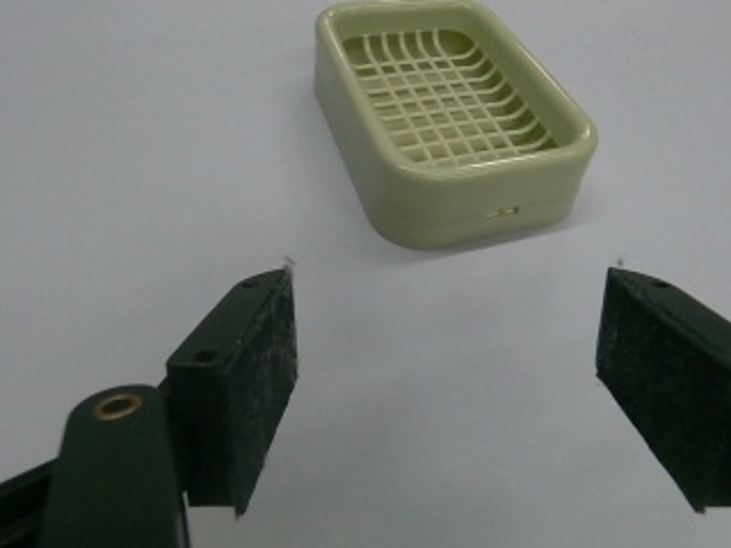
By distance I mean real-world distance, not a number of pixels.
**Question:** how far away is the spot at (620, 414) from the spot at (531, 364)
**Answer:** 0.03 meters

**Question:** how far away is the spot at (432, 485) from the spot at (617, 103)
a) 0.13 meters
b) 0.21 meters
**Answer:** b

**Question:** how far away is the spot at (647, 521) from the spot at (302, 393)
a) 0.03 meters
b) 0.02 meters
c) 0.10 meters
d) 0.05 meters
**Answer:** c

